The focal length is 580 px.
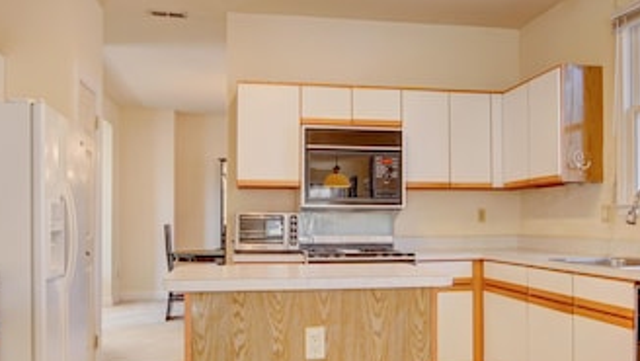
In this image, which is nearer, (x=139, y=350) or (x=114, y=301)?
(x=139, y=350)

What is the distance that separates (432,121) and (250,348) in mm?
2783

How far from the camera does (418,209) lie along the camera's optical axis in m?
4.73

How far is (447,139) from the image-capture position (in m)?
4.42

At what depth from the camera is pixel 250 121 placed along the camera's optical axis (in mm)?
4221

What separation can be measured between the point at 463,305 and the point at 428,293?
2.00m

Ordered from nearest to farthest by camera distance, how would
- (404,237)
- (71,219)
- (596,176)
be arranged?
(71,219) < (596,176) < (404,237)

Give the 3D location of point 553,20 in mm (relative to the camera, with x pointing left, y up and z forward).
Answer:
(-1788, 1218, 4476)

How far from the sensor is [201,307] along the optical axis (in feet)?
6.71

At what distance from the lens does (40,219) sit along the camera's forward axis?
2787mm

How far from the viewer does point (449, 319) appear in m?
4.03

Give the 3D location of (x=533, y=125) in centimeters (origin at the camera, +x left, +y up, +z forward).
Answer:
(-152, 38, 412)

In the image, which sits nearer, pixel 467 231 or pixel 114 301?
pixel 467 231

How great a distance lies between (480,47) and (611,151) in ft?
5.29

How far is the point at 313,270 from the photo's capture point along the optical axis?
2.29m

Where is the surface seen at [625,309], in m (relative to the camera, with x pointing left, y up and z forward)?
(-1.42, -0.60, 2.66)

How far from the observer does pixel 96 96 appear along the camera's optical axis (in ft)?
14.6

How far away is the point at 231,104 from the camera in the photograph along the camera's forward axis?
15.2ft

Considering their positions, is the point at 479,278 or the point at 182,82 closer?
the point at 479,278

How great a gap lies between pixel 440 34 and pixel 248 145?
192cm

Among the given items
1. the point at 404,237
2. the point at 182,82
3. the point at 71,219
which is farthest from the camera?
the point at 182,82

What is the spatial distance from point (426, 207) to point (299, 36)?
172cm

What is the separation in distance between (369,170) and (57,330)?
90.4 inches
